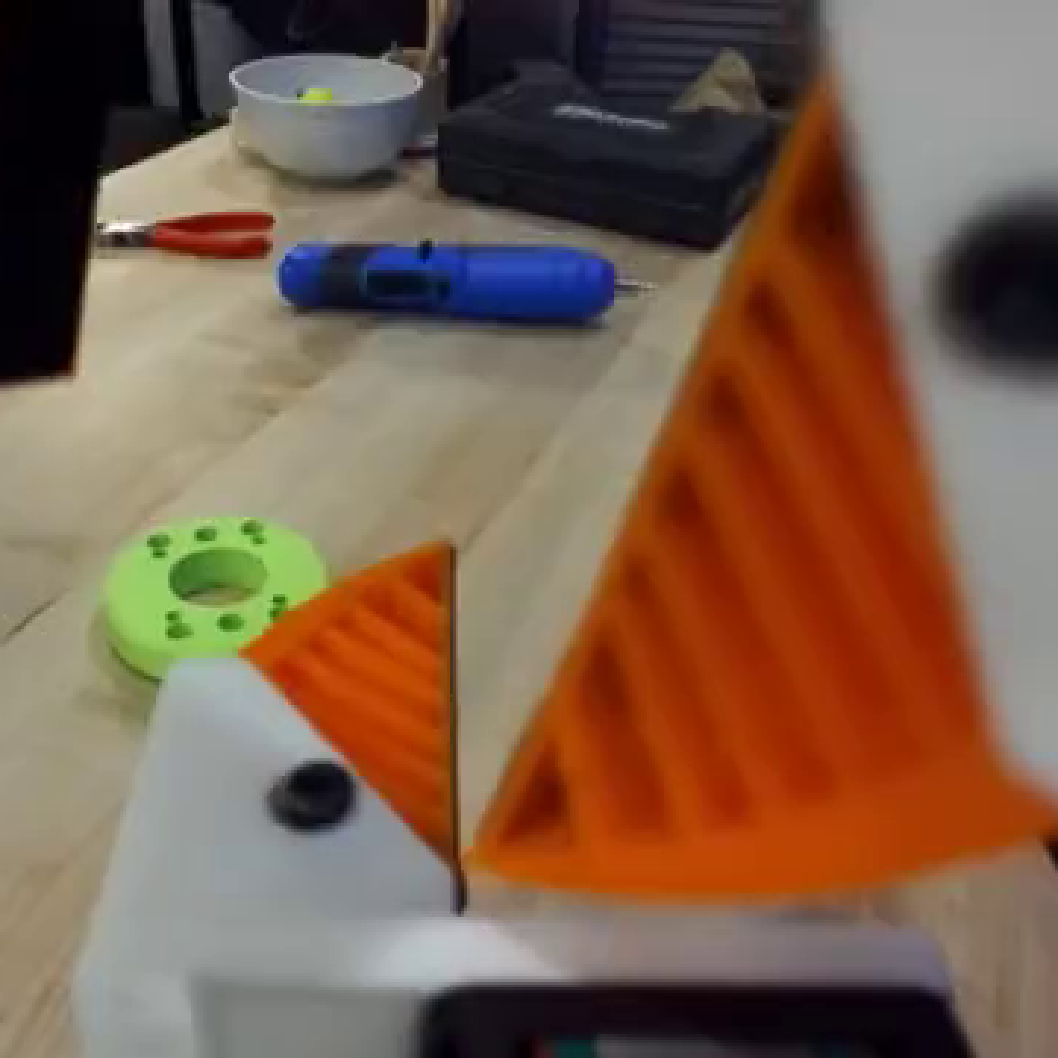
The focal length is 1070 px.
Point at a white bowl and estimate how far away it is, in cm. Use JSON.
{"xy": [327, 142], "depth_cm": 81.5}
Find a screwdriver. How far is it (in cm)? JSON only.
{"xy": [518, 283], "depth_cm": 64.0}
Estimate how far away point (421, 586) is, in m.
0.151
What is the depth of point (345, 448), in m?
0.543
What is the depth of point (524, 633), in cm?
43.4
